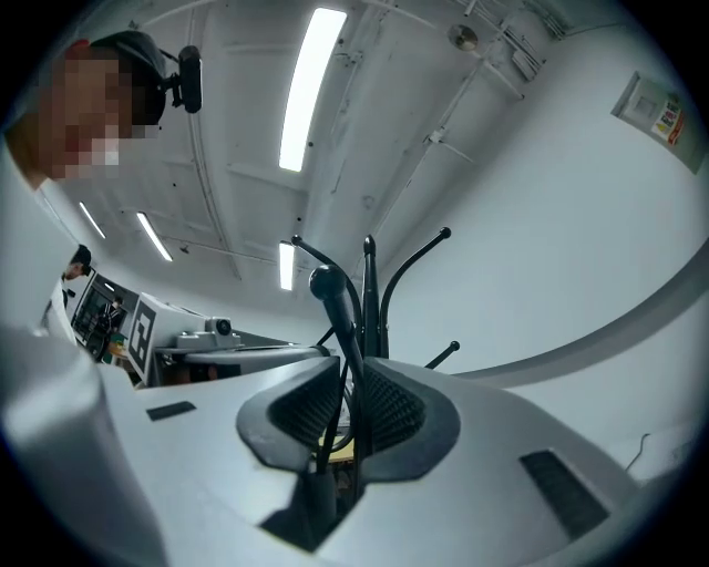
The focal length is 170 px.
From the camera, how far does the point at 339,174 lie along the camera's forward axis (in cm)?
166.8

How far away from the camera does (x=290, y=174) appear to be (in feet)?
5.651

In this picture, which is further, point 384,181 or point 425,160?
point 384,181

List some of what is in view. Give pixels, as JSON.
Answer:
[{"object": "thin dark cord", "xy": [348, 437]}]

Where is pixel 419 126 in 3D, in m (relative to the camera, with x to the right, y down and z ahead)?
(0.599, -1.391, 1.168)

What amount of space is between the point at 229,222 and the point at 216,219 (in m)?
0.225

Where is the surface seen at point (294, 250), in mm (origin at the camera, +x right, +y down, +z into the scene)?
(-735, -340, 1984)

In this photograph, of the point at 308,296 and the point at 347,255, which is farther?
the point at 308,296

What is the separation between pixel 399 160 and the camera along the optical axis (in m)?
1.472

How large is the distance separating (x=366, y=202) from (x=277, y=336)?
3136 mm

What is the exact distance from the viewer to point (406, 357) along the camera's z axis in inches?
62.16

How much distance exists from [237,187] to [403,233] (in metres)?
2.306

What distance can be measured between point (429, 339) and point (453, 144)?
1.710 metres

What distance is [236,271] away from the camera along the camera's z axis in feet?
10.942

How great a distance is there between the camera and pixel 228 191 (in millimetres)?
1876

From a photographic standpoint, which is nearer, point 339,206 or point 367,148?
point 367,148

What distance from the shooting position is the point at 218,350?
12.9 centimetres

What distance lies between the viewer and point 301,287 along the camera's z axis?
3.490 m
